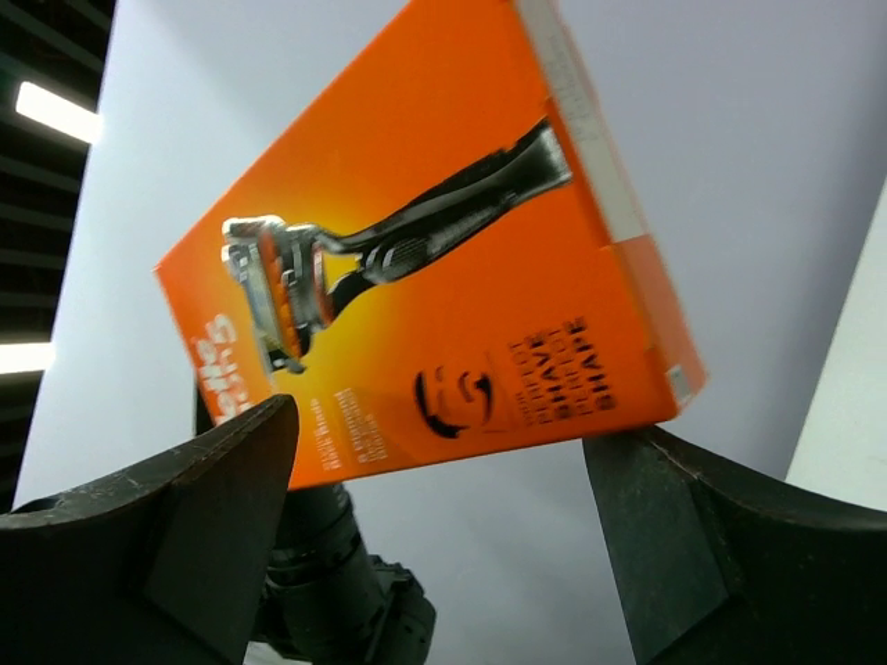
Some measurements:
How far ahead, along the approach direction, is the orange box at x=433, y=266 from the gripper fingers (centimeters)? Answer: 1.6 centimetres or so.
Sideways, where's the orange box compared to the fingertips (centimeters)? Answer: 0.1 centimetres right, approximately.
